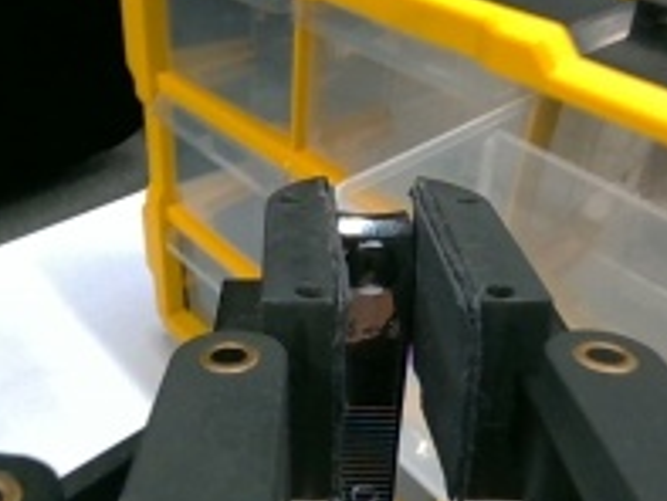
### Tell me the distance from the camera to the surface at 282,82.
35.3 cm

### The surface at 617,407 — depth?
6.3 cm

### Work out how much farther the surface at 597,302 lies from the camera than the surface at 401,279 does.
13.5 cm

